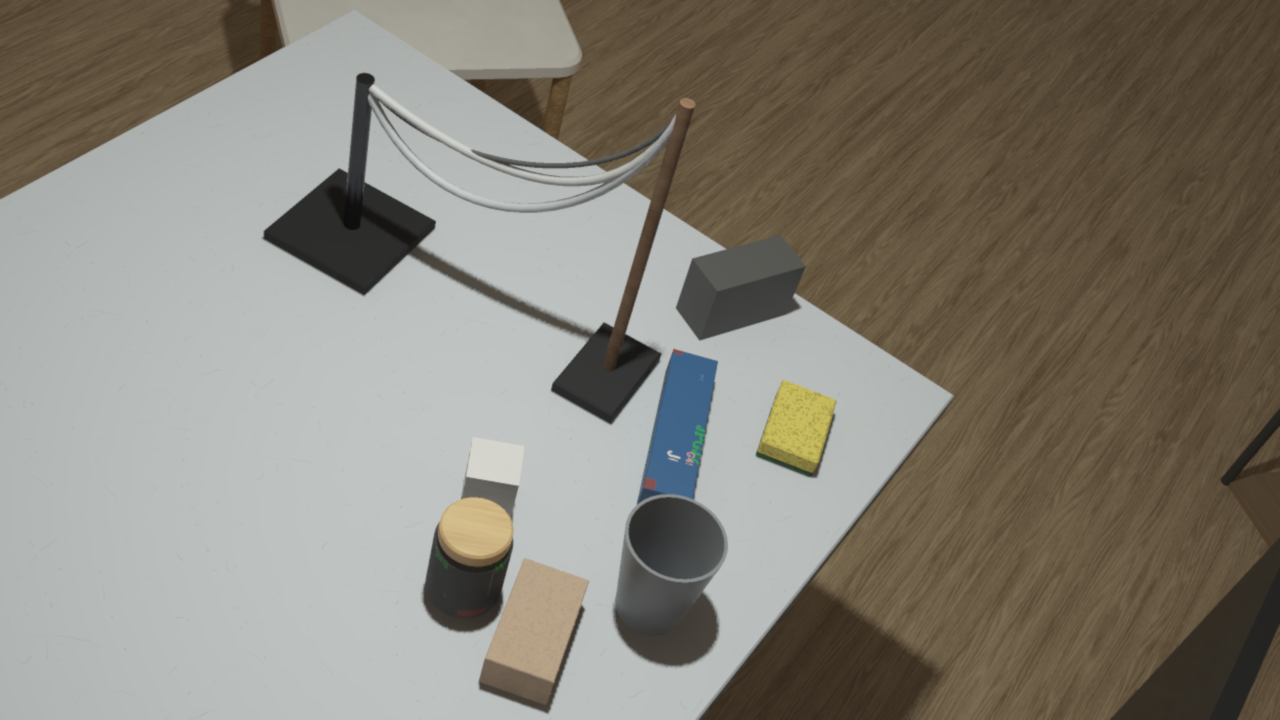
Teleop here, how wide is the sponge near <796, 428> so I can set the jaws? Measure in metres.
0.06
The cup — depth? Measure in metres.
1.29
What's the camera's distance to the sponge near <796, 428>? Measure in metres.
1.44
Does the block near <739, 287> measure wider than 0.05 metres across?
Yes.
